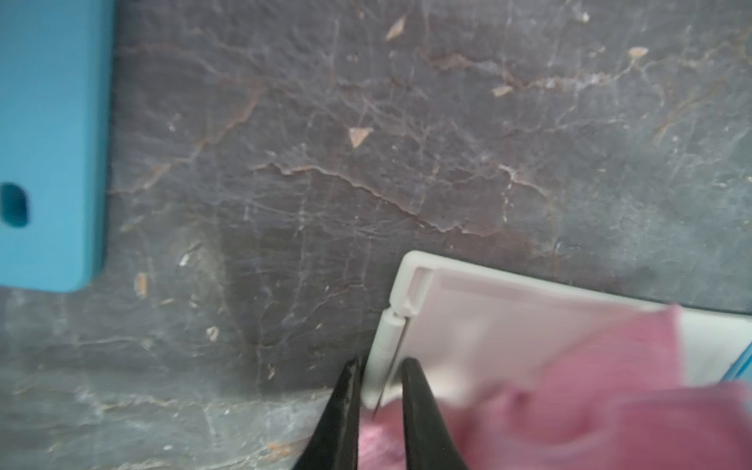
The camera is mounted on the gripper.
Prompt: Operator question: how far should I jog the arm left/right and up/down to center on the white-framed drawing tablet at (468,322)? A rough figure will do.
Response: Roughly 34 millimeters to the right and 15 millimeters up.

